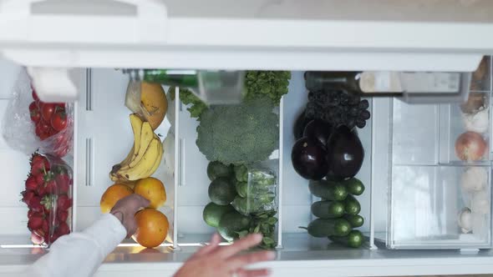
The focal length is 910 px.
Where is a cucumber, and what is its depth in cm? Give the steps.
Position in the image: (328, 228)
Endpoints: (300, 227), (350, 227)
Apparent size = 350 - 300 = 50 px
Actual size ≈ 11.8 cm
Distance = focal length * actual size / apparent size = 910 * 11.8 / 50 = 214.8 cm
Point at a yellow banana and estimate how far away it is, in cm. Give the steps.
Position in the image: (142, 163)
Endpoints: (124, 178), (161, 147)
Apparent size = sqrt((161 - 124)^2 + (178 - 147)^2) = 48 px
Actual size ≈ 11.4 cm
Distance = focal length * actual size / apparent size = 910 * 11.4 / 48 = 216.1 cm
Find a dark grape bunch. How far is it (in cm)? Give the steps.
Position in the image: (337, 108)
Endpoints: (308, 102), (369, 114)
Apparent size = sqrt((369 - 308)^2 + (114 - 102)^2) = 62 px
Actual size ≈ 14.2 cm
Distance = focal length * actual size / apparent size = 910 * 14.2 / 62 = 208.4 cm
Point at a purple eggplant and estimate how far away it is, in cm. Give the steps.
Position in the image: (343, 153)
Endpoints: (343, 178), (345, 126)
Apparent size = sqrt((345 - 343)^2 + (178 - 126)^2) = 52 px
Actual size ≈ 12.0 cm
Distance = focal length * actual size / apparent size = 910 * 12.0 / 52 = 210.0 cm
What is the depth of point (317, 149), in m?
2.112
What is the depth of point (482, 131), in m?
2.042
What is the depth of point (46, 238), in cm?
208.1
